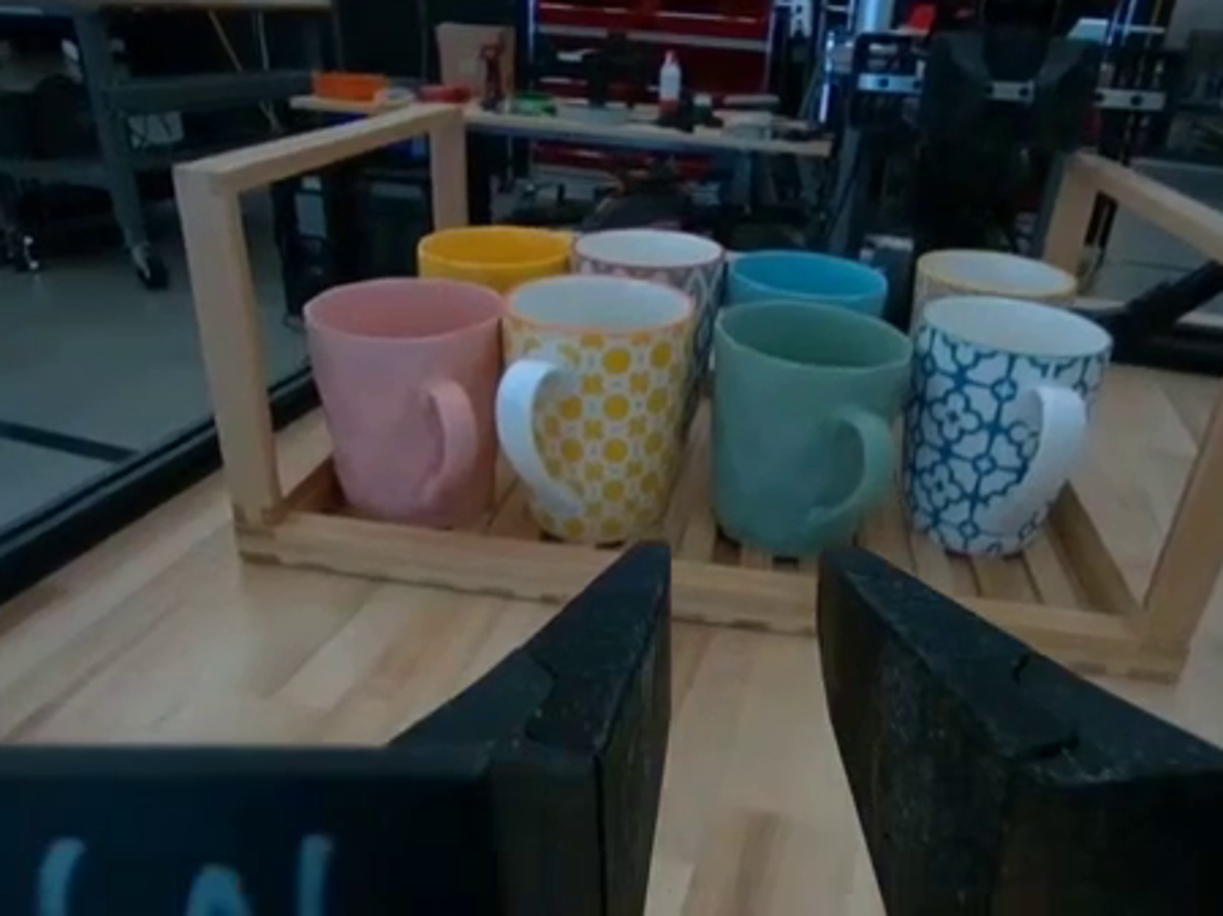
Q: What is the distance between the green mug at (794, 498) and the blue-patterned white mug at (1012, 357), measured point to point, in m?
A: 0.107 m.
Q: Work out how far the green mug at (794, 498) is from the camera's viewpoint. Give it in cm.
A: 37.7 cm.
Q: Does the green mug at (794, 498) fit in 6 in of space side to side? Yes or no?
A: Yes.
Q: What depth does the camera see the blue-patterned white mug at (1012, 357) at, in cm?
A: 36.3 cm.
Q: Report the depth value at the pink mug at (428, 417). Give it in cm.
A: 36.8 cm.
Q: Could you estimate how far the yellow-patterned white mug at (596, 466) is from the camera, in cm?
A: 38.1 cm.
